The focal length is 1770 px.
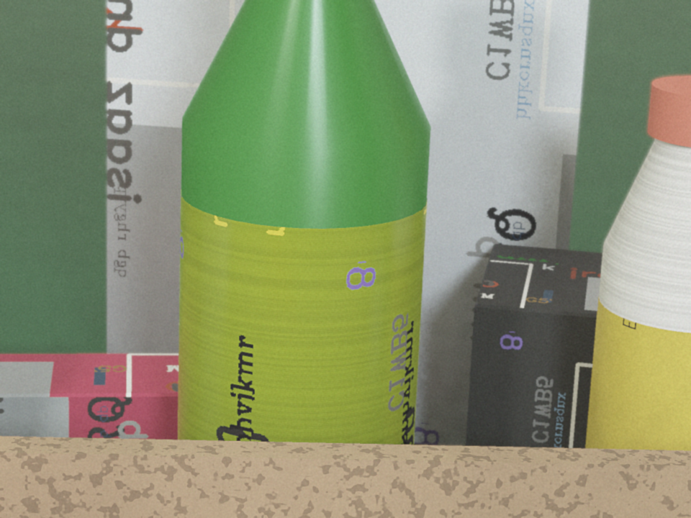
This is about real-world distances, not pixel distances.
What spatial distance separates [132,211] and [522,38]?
0.141m

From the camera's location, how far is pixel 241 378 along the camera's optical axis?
17.58 inches

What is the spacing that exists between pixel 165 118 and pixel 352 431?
16.6 centimetres

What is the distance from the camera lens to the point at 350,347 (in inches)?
17.47

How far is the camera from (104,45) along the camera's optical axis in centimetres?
127.8

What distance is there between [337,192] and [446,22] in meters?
0.143

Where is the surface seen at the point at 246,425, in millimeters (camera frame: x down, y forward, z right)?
(42, 450, -25)

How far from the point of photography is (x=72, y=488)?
39.9cm

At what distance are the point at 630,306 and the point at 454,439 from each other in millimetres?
149

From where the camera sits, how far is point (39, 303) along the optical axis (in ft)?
2.381

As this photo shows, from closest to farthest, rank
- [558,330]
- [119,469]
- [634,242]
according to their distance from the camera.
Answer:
1. [119,469]
2. [634,242]
3. [558,330]

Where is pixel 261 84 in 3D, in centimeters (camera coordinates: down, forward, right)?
(-4.3, 43.1, -2.0)

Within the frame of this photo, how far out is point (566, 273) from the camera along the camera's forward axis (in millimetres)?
546

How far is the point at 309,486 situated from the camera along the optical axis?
402mm

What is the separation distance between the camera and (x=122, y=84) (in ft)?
1.890

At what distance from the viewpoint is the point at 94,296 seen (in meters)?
0.737

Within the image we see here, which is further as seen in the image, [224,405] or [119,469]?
[224,405]

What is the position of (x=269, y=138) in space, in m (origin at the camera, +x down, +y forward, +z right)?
(-0.029, 0.427, -0.018)

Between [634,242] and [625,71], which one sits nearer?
[634,242]

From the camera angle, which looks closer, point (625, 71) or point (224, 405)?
point (224, 405)

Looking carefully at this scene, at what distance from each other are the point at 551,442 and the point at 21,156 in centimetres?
50.8

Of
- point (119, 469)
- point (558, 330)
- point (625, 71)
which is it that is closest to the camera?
point (119, 469)

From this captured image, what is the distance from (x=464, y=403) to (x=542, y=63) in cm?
11.8
